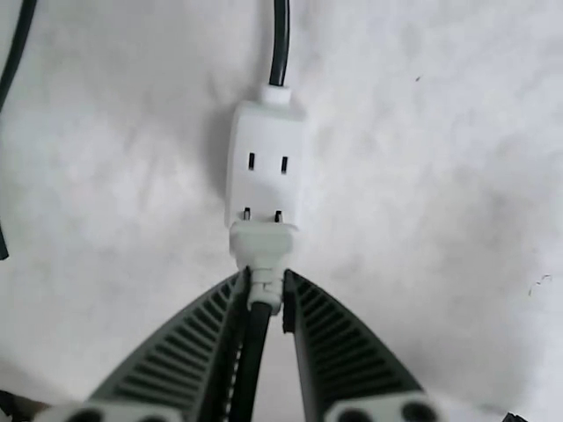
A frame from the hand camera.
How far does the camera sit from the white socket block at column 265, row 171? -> The depth is 15.0cm.
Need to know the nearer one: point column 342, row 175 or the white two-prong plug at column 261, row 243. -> The white two-prong plug at column 261, row 243, I think.
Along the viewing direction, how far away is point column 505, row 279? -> 18.6cm from the camera.
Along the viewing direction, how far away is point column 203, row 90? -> Depth: 15.2cm.
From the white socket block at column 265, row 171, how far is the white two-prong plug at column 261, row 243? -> Somewhere around 3.1cm.
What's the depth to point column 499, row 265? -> 18.2cm, roughly.
